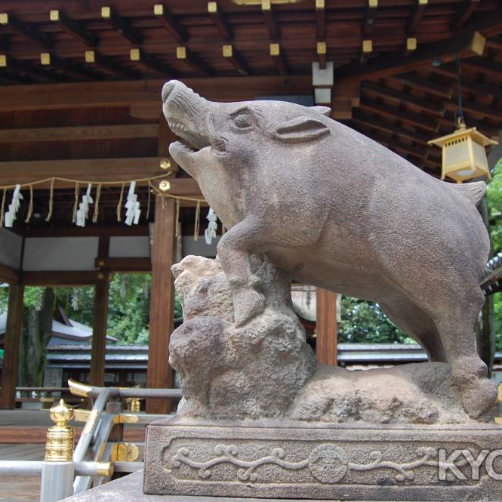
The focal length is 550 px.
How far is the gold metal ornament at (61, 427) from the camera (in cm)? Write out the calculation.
Endpoints: (61, 399), (58, 462)
True span ≈ 31.8 cm
Span in the image = √((61 - 58)² + (462 - 399)²) = 63 px
Distance from the camera = focal length · true span / span in the image = 550 · 31.8 / 63 = 277.6 cm
